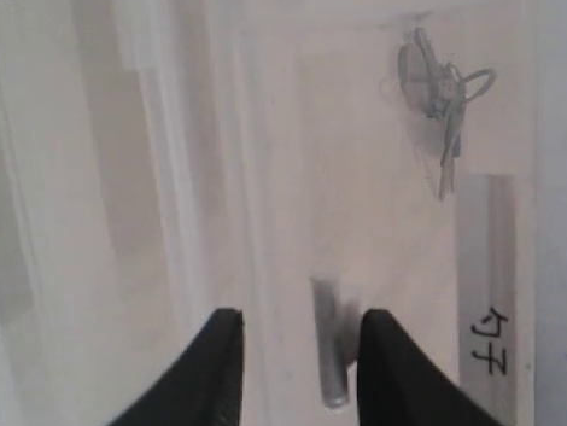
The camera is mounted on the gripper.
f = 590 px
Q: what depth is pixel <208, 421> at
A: Looks like 3.1 inches.
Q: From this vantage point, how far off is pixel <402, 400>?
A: It's 3.3 inches away.
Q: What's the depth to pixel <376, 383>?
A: I'd say 4.0 inches.
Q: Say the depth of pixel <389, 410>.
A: Pixel <389, 410> sits about 3.6 inches away.
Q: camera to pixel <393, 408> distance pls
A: The camera is 3.5 inches from pixel <393, 408>.
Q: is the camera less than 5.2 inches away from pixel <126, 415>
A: yes
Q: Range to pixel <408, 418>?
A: Estimated at 3.2 inches.
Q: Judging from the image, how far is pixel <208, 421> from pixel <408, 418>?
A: Approximately 1.0 inches.
